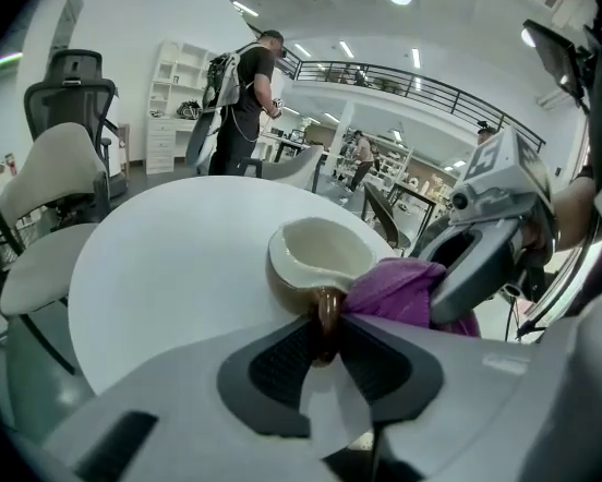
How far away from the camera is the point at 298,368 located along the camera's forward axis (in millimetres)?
84

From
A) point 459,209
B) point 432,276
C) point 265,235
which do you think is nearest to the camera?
point 432,276

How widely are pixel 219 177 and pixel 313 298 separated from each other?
0.403 metres

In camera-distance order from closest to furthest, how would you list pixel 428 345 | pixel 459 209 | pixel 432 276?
pixel 428 345
pixel 432 276
pixel 459 209

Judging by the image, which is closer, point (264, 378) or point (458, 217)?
point (264, 378)

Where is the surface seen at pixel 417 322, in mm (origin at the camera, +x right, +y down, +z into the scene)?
(66, 48, 76)

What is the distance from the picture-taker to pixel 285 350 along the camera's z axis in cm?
7.5

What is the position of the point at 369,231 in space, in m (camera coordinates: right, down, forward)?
(0.153, -0.021, 0.349)

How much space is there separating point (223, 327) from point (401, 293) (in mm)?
142

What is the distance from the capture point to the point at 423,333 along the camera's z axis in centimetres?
6.0

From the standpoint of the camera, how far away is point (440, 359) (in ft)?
0.130

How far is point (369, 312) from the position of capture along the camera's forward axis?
9.9cm

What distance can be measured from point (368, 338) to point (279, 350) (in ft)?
0.142

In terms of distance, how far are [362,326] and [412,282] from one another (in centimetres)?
4.1

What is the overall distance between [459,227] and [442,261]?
4.2 cm

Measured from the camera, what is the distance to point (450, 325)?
0.237 feet

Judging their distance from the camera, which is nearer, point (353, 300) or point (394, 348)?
point (394, 348)

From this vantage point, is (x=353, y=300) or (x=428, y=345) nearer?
(x=428, y=345)

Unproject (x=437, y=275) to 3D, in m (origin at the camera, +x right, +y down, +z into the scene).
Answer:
(0.087, 0.023, 0.084)

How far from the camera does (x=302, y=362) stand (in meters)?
0.089

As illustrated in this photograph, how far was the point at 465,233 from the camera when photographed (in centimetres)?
11.2

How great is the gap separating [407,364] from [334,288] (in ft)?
0.222

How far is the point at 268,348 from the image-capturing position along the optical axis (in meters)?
0.066
